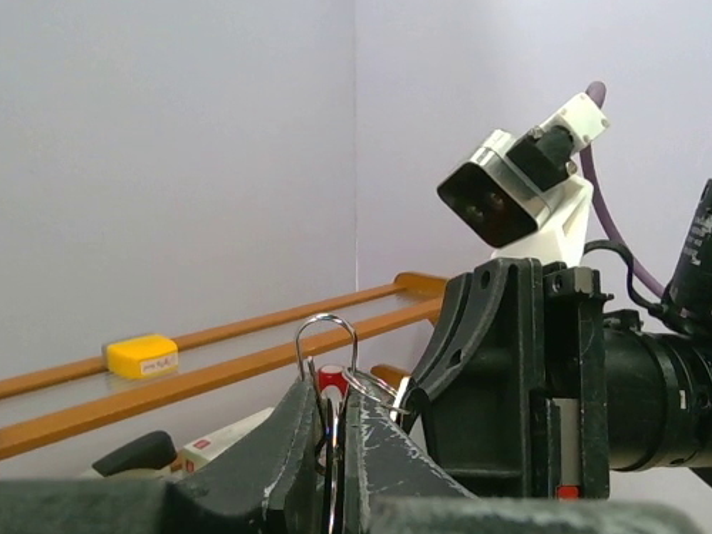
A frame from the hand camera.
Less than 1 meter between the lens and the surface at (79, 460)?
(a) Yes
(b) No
(a) Yes
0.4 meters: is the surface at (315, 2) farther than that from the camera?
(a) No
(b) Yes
(b) Yes
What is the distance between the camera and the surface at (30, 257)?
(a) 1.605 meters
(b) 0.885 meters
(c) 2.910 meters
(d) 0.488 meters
(d) 0.488 meters
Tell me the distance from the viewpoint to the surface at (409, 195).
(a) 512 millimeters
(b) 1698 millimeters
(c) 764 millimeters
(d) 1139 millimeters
(c) 764 millimeters
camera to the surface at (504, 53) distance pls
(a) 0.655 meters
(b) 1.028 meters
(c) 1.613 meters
(a) 0.655 meters
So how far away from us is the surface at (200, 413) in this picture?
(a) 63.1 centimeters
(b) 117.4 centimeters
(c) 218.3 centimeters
(a) 63.1 centimeters
